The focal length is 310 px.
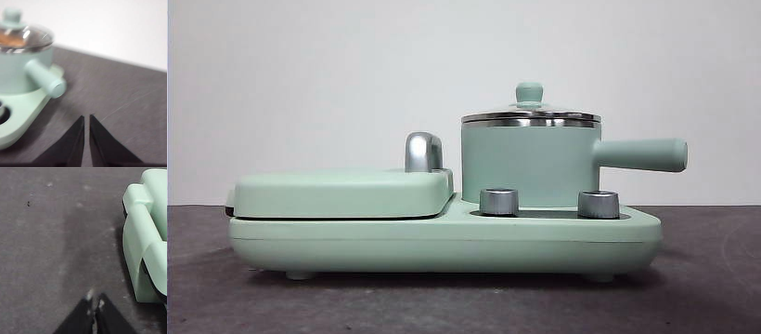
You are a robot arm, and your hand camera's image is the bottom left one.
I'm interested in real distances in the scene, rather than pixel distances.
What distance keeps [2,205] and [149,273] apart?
0.842 feet

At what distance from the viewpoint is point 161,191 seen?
0.333 m

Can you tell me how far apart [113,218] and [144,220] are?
14.2 centimetres

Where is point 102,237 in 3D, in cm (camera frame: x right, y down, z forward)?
(2.5, -1.7, 40.2)

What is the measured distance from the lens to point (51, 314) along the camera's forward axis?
28.4cm

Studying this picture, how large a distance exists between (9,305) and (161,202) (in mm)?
178

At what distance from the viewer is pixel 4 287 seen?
0.995 feet

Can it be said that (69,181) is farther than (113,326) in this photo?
Yes

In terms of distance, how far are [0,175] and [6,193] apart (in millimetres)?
69

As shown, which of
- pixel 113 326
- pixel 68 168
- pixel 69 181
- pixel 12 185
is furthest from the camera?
pixel 68 168

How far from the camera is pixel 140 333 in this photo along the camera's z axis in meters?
0.280

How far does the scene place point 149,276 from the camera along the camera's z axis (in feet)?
0.849

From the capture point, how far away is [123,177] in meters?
0.593

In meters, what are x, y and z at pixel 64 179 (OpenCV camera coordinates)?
(-0.033, -0.125, 0.544)

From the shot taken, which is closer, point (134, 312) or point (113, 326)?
point (113, 326)

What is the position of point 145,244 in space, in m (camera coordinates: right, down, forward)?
(0.055, -0.006, 0.278)

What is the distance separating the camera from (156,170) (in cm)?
38.3

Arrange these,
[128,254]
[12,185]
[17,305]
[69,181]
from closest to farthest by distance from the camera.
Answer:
[17,305]
[128,254]
[12,185]
[69,181]

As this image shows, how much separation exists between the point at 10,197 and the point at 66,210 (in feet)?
0.282

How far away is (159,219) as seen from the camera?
306 millimetres

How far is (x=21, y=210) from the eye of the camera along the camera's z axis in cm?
43.1

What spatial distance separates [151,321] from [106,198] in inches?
10.10

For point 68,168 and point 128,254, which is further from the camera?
point 68,168
